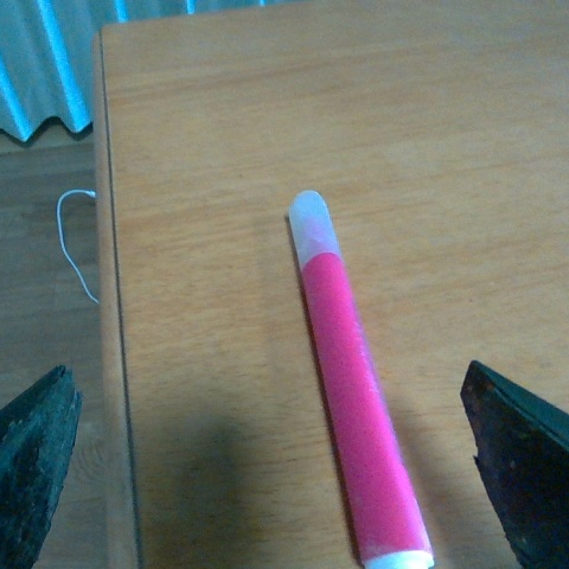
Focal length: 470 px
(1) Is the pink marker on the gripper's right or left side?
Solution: Right.
